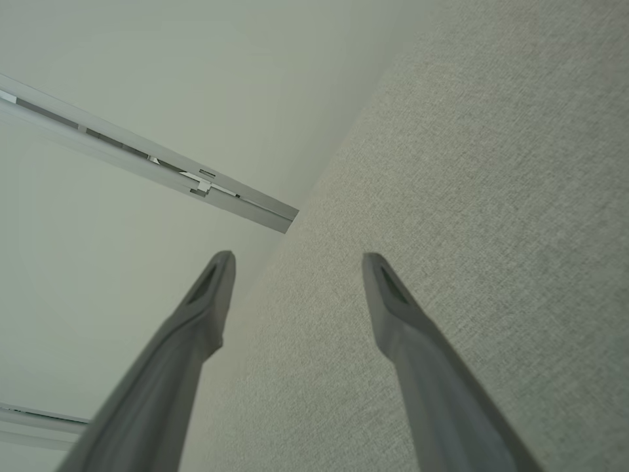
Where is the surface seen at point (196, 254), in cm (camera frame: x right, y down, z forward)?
(-29.8, 4.7, 79.7)

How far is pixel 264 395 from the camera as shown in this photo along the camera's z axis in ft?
1.047

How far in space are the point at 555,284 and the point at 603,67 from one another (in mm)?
112

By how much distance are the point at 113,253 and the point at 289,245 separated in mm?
568

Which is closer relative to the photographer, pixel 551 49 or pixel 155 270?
pixel 551 49

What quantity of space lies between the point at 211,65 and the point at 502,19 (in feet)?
1.670

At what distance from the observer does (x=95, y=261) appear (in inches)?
29.53

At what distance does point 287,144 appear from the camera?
696mm

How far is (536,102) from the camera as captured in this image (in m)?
0.188

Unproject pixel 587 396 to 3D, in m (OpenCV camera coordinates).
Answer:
(0.101, 0.060, 0.124)

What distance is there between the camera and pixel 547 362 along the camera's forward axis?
139mm

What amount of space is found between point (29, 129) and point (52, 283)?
0.389 metres

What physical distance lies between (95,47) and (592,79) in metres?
0.701

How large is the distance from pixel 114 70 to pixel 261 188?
363 millimetres

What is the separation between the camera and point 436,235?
212 mm

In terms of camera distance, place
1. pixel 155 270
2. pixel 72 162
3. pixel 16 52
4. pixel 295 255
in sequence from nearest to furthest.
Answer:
1. pixel 295 255
2. pixel 16 52
3. pixel 72 162
4. pixel 155 270

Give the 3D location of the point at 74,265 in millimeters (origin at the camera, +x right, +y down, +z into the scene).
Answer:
(-591, 72, 744)

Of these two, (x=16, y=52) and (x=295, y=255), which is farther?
(x=16, y=52)

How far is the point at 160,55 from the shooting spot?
22.29 inches

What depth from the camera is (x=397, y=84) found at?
345 mm

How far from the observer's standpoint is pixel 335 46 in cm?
61.6

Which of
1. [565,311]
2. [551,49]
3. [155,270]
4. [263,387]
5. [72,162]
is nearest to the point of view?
[565,311]
